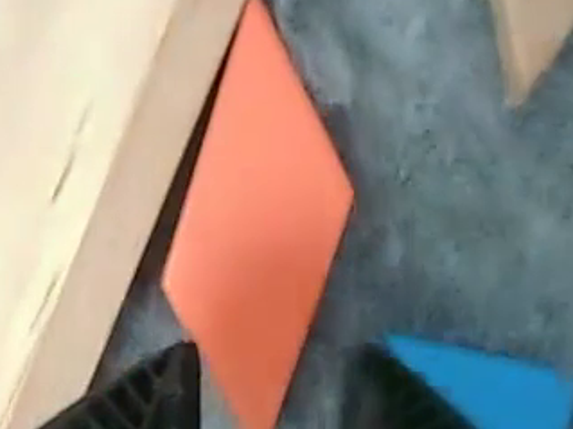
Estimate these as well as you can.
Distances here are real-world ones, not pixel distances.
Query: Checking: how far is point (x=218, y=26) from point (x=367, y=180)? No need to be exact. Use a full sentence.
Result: A straight line from point (x=218, y=26) to point (x=367, y=180) would be 4 cm long.
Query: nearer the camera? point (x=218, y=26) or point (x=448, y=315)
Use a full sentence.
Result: In the depth comparison of point (x=218, y=26) and point (x=448, y=315), the closer one is point (x=218, y=26).
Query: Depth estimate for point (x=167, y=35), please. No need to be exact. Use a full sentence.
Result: The camera is separated from point (x=167, y=35) by 13 cm.
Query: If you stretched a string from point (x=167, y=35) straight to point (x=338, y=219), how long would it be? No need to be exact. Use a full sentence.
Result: From point (x=167, y=35) to point (x=338, y=219) it is 4 cm.
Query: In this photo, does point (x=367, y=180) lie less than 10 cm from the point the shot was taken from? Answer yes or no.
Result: no
